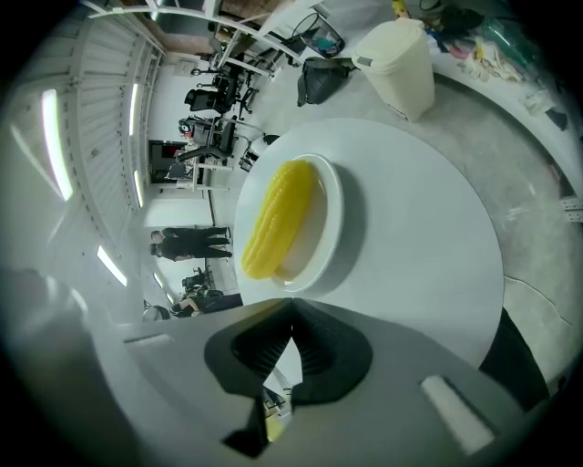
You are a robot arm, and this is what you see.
(1) Depth estimate for pixel x=229, y=259, please. Reply in plain English.
Solution: Looks like 293.6 centimeters.
(2) Is pixel x=240, y=221 more in the foreground than pixel x=302, y=119?
Solution: yes
(3) Is the gap between the camera and pixel x=359, y=229 smaller than 5.4 centimeters?
Solution: no
(4) I need to know which is nearer the camera, pixel x=240, y=140 or pixel x=345, y=294. Reply in plain English.
Solution: Pixel x=345, y=294, I think.
(5) I want to know how far pixel x=399, y=228 is from the camera. Reply in plain English.
Solution: Maybe 8.4 centimeters.
